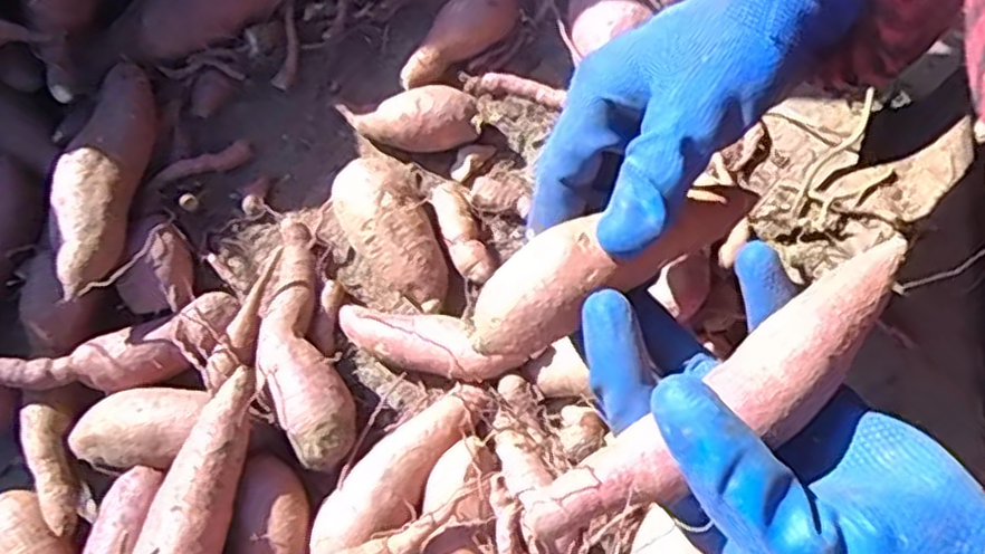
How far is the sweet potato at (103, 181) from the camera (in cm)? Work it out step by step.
Edge pixels: (132, 63), (64, 299)
Physical size ≈ 14.2 cm
Size in pixels = √((132 − 64)² + (299 − 63)²) = 246 px
Focal length ≈ 790 px
Distance = focal length × physical size / size in pixels = 790 × 14.2 / 246 = 45.6 cm
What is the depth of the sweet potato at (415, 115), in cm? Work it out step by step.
Edge pixels: (352, 127), (476, 101)
Physical size ≈ 7.7 cm
Size in pixels = √((476 − 352)² + (127 − 101)²) = 127 px
Distance = focal length × physical size / size in pixels = 790 × 7.7 / 127 = 47.9 cm
